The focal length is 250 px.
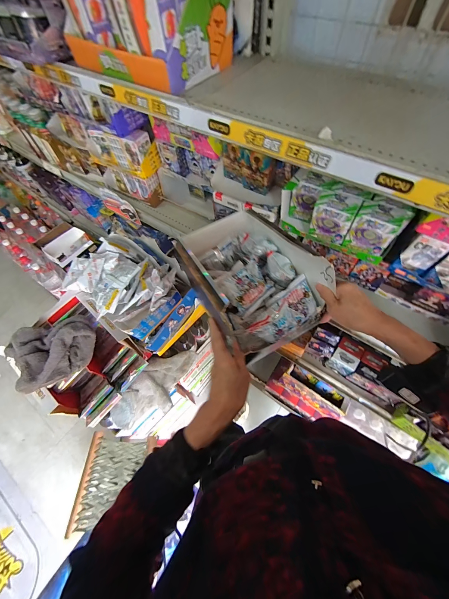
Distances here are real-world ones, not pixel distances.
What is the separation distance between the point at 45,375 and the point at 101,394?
0.131 meters

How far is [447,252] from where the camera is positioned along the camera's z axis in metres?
0.467

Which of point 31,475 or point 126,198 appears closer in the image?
point 126,198

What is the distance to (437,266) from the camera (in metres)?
0.498

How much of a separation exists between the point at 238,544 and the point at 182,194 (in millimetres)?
897

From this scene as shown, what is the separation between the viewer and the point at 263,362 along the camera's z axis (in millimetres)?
1207

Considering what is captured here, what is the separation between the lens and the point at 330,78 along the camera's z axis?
1.499ft

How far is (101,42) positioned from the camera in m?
0.484

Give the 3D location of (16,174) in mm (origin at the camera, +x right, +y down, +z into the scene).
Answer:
(-1166, -702, 1376)

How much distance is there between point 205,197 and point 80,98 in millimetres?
423

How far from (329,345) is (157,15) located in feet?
2.772

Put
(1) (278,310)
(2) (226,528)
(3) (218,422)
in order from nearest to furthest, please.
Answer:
(2) (226,528) → (3) (218,422) → (1) (278,310)

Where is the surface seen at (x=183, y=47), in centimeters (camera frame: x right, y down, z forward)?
(-6.9, -42.5, 41.4)

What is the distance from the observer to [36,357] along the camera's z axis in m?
0.564

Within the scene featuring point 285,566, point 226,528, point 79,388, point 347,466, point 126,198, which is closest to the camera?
point 285,566

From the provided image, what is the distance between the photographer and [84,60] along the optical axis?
537 millimetres

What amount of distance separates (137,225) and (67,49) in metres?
0.470

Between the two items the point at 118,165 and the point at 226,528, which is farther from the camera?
the point at 118,165

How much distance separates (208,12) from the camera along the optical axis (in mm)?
419

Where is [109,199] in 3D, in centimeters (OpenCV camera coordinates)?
(-43.0, -37.2, 91.5)

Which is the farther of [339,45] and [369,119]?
[339,45]

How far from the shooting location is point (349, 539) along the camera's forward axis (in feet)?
0.566

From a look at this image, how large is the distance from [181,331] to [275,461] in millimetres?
516
